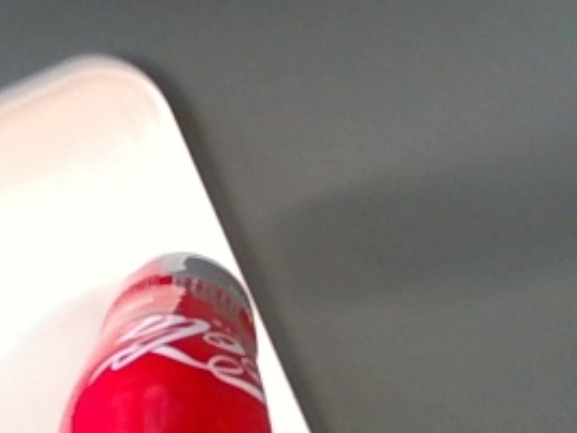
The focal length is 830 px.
pixel of the coke bottle - <164, 408>
